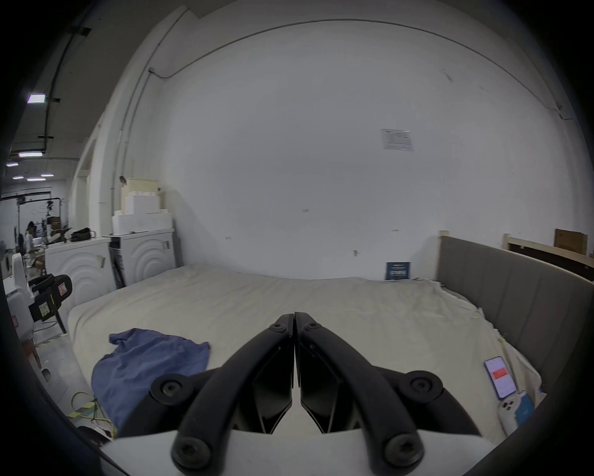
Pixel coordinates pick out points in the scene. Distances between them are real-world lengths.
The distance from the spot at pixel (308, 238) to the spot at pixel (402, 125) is 107.8 cm.
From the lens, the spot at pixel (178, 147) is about 141.0 cm away.
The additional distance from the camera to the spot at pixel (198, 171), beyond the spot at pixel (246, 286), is 36.6 cm.
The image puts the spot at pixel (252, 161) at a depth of 123.0 cm.
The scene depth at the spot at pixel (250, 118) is 119.0 cm.
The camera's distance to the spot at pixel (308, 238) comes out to 119.6 cm.
